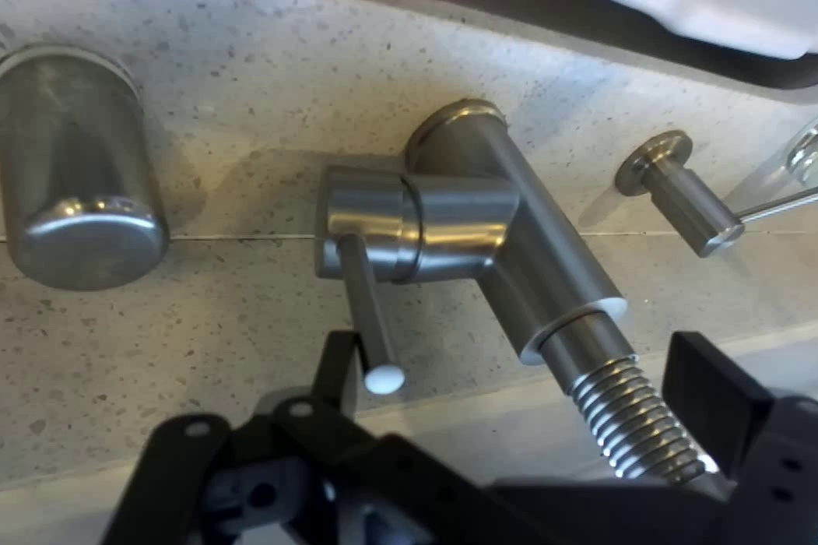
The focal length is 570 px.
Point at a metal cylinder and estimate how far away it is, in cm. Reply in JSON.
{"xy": [82, 170], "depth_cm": 16.0}
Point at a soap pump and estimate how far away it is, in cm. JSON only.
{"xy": [690, 202], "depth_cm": 34.1}
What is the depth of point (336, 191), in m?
0.204
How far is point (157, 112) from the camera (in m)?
0.209
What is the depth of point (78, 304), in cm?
22.1
